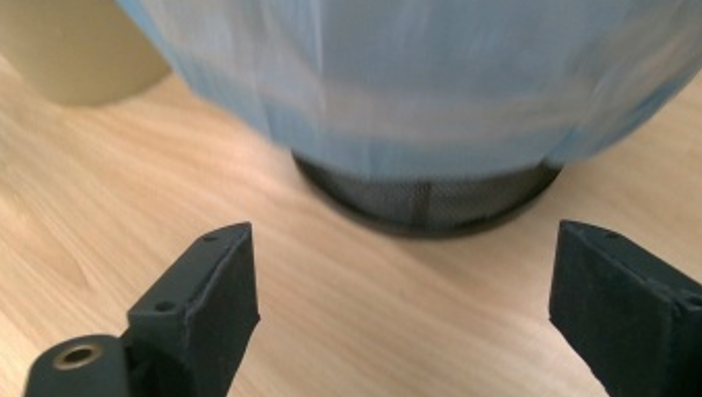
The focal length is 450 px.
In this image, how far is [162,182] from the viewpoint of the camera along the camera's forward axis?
305 millimetres

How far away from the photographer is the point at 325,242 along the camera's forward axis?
27.2 centimetres

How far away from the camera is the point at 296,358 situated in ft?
0.770

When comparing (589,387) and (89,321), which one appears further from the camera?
(89,321)

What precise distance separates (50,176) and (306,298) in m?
0.206

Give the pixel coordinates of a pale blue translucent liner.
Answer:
[424,63]

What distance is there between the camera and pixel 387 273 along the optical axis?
258mm

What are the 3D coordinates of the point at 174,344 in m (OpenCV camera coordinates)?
(-0.026, 0.021, 0.065)

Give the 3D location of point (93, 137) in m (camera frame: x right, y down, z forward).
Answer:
(-0.188, -0.044, 0.334)

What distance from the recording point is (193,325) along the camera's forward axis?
0.066m

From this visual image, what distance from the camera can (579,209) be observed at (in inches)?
10.70

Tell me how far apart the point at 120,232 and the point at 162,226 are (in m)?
0.026

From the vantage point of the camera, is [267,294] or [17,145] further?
[17,145]

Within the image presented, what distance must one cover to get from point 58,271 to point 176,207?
3.03 inches

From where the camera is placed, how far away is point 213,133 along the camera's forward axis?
1.075ft

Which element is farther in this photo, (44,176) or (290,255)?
(44,176)

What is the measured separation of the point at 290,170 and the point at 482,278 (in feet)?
0.464

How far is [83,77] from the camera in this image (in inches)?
13.07
